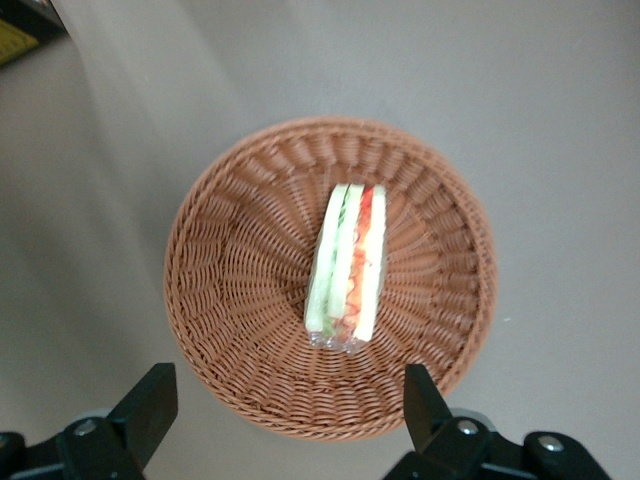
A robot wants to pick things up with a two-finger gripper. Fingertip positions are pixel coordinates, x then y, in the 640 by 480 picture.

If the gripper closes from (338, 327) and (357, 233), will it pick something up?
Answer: No

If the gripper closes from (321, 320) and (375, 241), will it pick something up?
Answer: No

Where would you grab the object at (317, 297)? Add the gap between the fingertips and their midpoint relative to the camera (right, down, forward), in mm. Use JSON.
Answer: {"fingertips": [[301, 268], [394, 294]], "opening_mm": 75, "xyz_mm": [19, 28, 299]}

